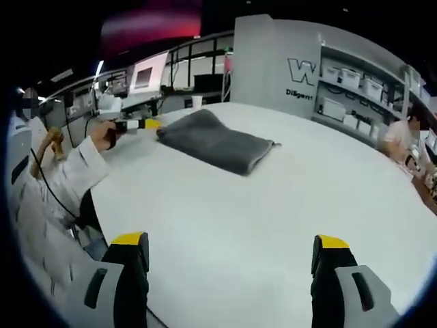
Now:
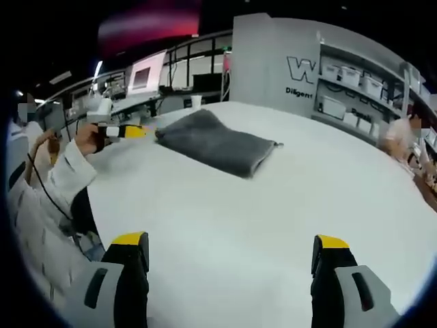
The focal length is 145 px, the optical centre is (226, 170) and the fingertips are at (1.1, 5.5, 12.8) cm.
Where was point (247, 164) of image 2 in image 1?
[244, 163]
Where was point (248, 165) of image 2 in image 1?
[246, 164]
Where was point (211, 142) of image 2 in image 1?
[210, 141]
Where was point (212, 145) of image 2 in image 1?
[211, 143]
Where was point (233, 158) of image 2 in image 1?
[231, 157]
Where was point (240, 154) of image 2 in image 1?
[238, 153]
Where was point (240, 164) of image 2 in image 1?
[237, 162]
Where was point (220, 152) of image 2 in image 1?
[218, 150]
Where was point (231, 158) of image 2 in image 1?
[229, 156]
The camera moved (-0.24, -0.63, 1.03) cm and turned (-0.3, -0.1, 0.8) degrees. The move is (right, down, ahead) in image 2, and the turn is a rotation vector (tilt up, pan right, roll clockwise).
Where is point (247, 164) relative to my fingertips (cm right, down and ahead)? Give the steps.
Same point in image 1: (244, 163)
Lens distortion: small
Without the rotation = (244, 163) rotated by (0.3, 0.1, -0.8) degrees = (244, 162)
Parallax in x = 244 - 247 = -3 px, too small to triangulate
Depth ≈ 28.7 cm
Right of the camera ≈ 4.2 cm
Down from the camera ≈ -1.0 cm
From the fingertips = (right, down, depth) - fingertips = (4.2, -1.0, 28.7) - (1.1, 5.5, 12.8) = (3.1, -6.5, 15.9) cm
Would the fingertips close on that exact spot? no
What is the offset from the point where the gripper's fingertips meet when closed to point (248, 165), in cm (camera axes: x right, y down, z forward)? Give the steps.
Same point in image 1: (246, 164)
Lens distortion: small
Without the rotation = (246, 164) rotated by (0.3, 0.1, -0.8) degrees = (246, 163)
Parallax in x = 246 - 248 = -2 px, too small to triangulate
Depth ≈ 28.6 cm
Right of the camera ≈ 4.5 cm
Down from the camera ≈ -0.9 cm
From the fingertips = (right, down, depth) - fingertips = (4.5, -0.9, 28.6) - (1.1, 5.5, 12.8) = (3.4, -6.4, 15.8) cm
Would the fingertips close on that exact spot? no
